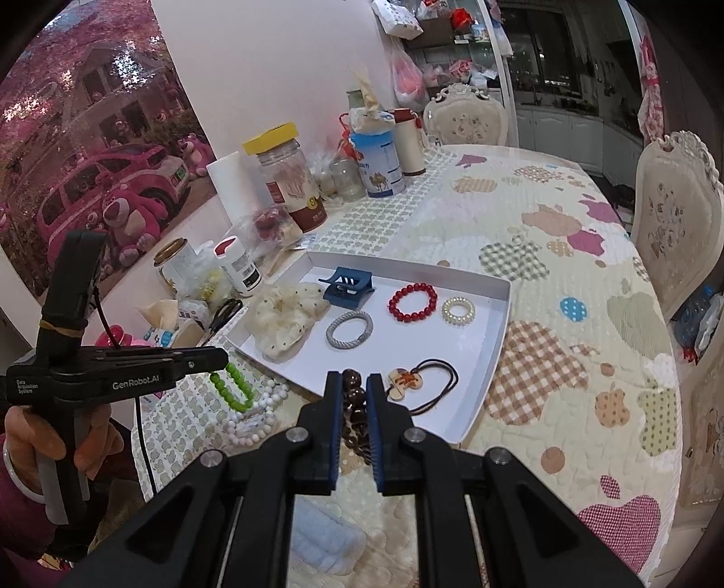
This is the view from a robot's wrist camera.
**Question:** Out of the surface at column 203, row 360 and the surface at column 469, row 135, which is closer in?
**Answer:** the surface at column 203, row 360

**Question:** Out of the surface at column 430, row 475 and the surface at column 532, row 106, which is closer in?
**Answer:** the surface at column 430, row 475

**Question:** Out of the surface at column 491, row 468 and the surface at column 149, row 135, which is closer in?
**Answer:** the surface at column 491, row 468

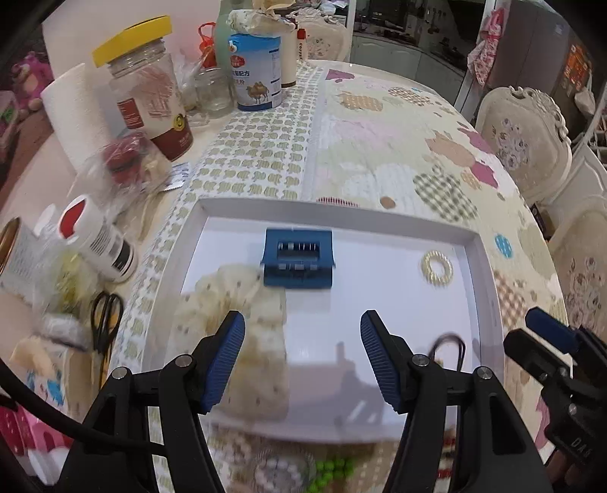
**Question:** Out of the surface at column 291, row 316 and the surface at column 382, row 207, which is closer in?
**Answer:** the surface at column 291, row 316

**Question:** Out of the surface at column 188, row 369 and the surface at column 267, row 358, which is closer in?
**Answer:** the surface at column 188, row 369

**Question:** Out of the surface at column 316, row 395 and the surface at column 315, row 104, which is closer in?
**Answer:** the surface at column 316, row 395

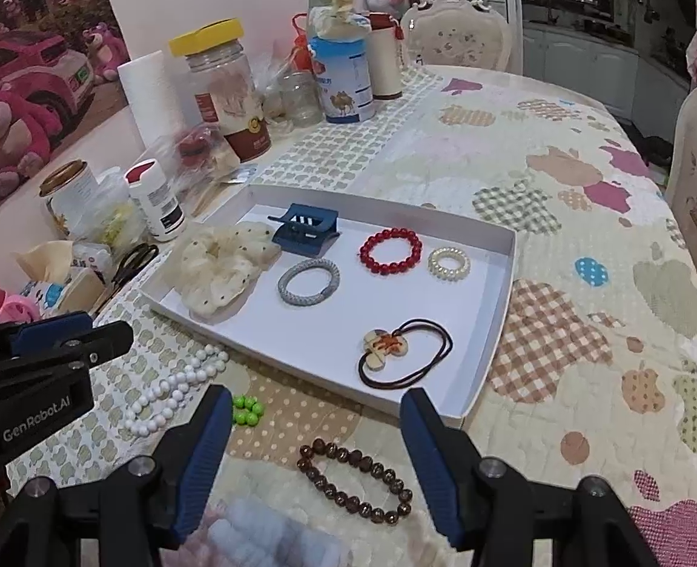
**Question:** Out of the surface at column 320, row 248 and the surface at column 512, row 52, which is closer in?
**Answer:** the surface at column 320, row 248

**Question:** Out of the surface at column 292, row 319 and the surface at column 349, row 34, which is closer in?
**Answer:** the surface at column 292, row 319

**Question:** Out of the surface at column 544, row 48 and the surface at column 296, row 312, which is closer in?
**Answer:** the surface at column 296, row 312

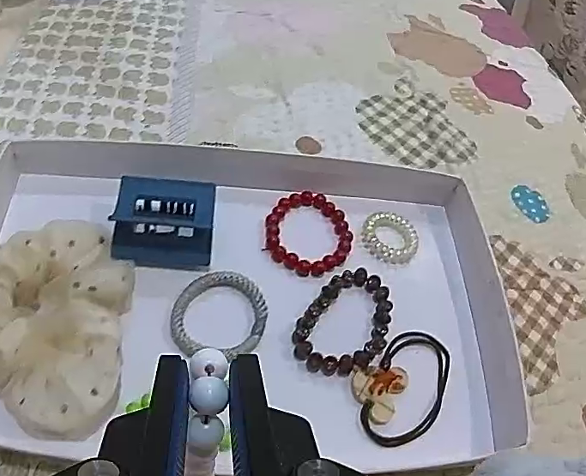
**Question:** Out of the surface at column 33, row 434 and the surface at column 348, row 298, which is closer in?
**Answer:** the surface at column 33, row 434

**Question:** Out of the surface at column 136, row 293 and the surface at column 285, row 424, which is closer in?
**Answer:** the surface at column 285, row 424

**Question:** Out of the surface at column 262, row 407 and the surface at column 480, row 368, which is closer in?
**Answer:** the surface at column 262, row 407

